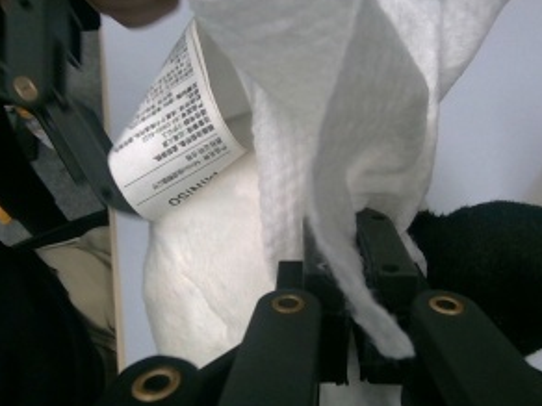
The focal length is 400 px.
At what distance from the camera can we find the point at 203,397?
0.058 metres

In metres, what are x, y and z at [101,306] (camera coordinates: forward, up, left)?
(0.421, -0.106, 0.172)

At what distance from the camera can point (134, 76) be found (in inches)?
17.33

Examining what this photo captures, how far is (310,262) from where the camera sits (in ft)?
0.284

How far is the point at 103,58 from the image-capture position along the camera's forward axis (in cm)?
46.2

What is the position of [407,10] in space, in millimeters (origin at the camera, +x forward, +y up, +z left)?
(103, 50, -36)

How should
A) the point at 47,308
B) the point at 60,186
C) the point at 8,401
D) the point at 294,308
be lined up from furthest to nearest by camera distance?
1. the point at 60,186
2. the point at 47,308
3. the point at 8,401
4. the point at 294,308

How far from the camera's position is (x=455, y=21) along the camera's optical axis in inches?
4.15

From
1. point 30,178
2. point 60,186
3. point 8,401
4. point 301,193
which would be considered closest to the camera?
point 301,193

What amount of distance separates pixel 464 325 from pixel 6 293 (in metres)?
0.430

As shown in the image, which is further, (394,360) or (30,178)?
(30,178)

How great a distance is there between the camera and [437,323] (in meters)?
0.063

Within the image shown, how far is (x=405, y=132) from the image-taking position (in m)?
0.100

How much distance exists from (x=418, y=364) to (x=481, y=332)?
1.3 centimetres

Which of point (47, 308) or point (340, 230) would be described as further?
point (47, 308)

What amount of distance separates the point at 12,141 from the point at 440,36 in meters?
0.544

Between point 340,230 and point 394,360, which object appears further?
point 340,230

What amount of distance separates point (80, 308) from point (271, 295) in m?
0.407

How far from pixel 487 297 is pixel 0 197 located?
2.065 ft

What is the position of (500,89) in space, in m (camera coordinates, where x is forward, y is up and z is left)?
(0.367, 0.107, -0.217)

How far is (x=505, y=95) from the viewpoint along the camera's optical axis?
0.363 meters

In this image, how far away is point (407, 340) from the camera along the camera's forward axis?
7.0cm

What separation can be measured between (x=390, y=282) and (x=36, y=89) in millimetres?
123
